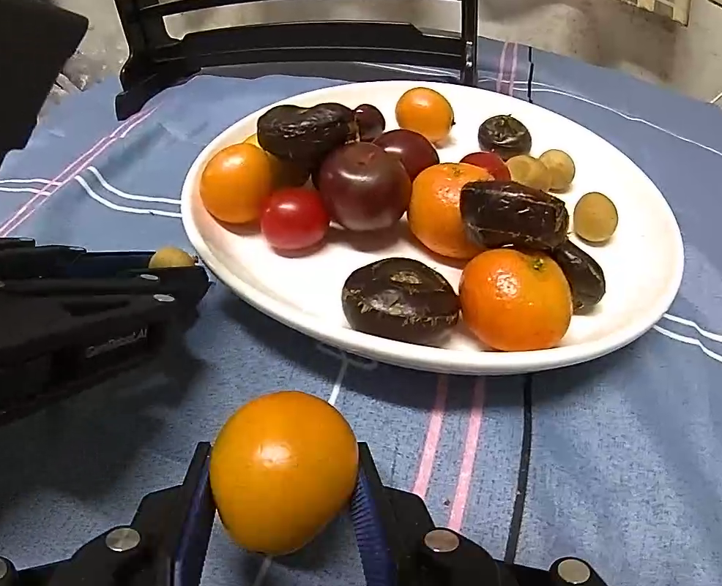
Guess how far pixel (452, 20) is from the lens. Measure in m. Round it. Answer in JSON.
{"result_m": 0.91}

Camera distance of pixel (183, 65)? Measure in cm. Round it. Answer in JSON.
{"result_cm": 42}

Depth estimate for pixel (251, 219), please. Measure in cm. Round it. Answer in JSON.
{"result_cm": 21}

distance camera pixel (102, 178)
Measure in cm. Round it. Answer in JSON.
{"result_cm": 27}

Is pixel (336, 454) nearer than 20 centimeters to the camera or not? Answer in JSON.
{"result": true}

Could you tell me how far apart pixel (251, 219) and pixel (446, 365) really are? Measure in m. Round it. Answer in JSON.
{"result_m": 0.12}

